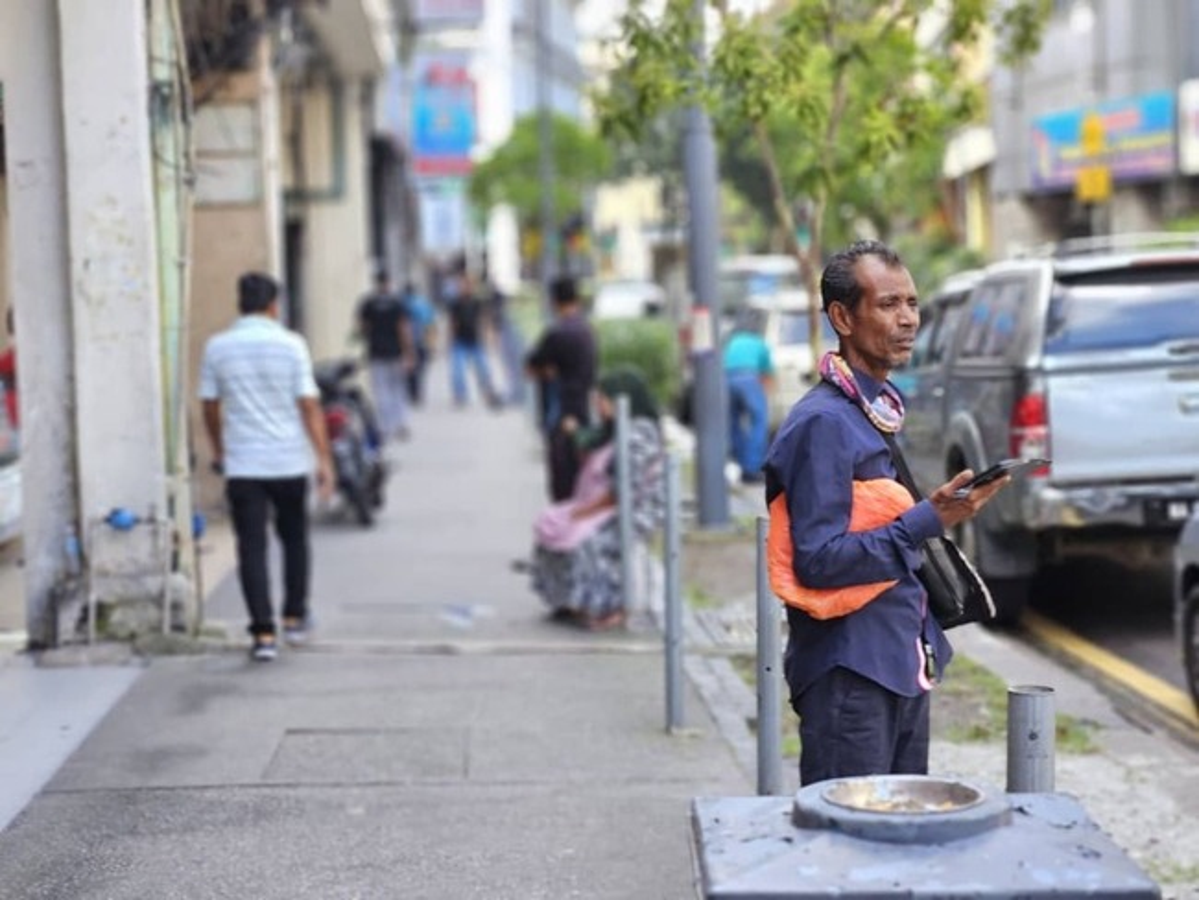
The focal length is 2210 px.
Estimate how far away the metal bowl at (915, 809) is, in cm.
381.1
